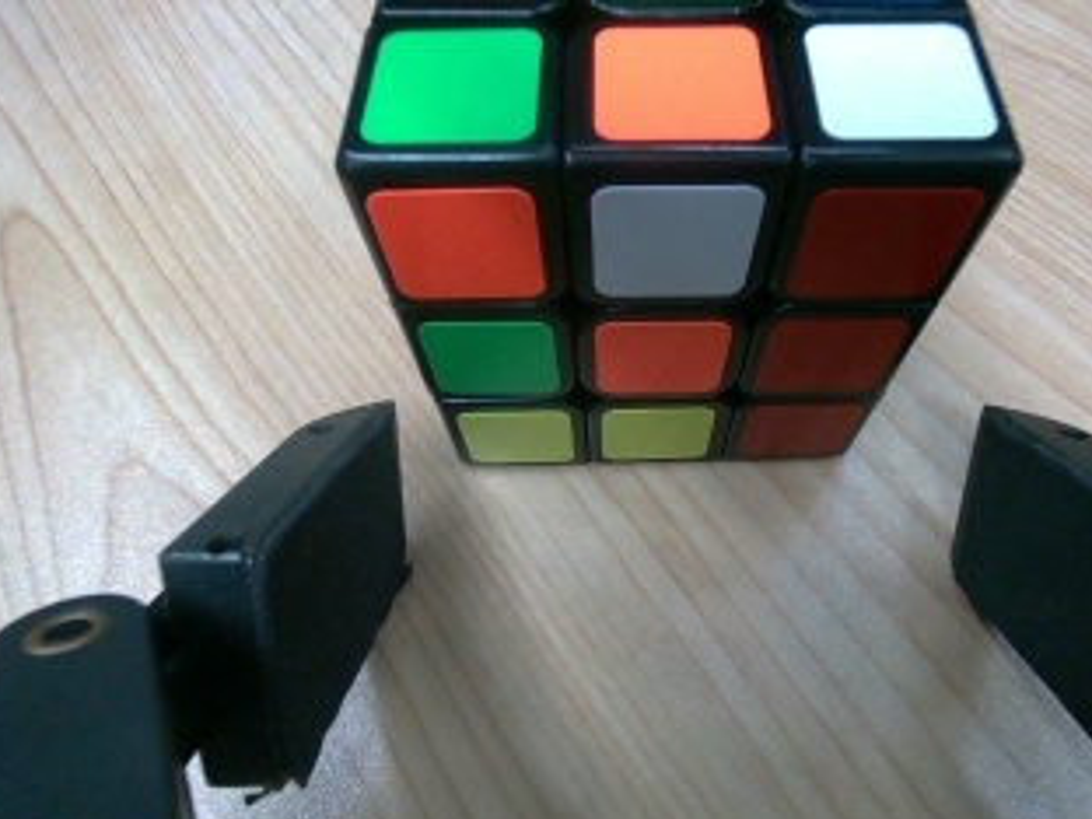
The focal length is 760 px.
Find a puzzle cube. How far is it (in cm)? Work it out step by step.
Location: (673, 187)
Edge pixels: (365, 232), (978, 232)
Span in pixels = 978 - 365 = 613 px
Actual span ≈ 4.8 cm
Depth = focal length × actual span / span in pixels = 760 × 4.8 / 613 = 6.0 cm
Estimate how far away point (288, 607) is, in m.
0.06
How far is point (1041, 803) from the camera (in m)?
0.09
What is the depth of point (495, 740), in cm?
9.1
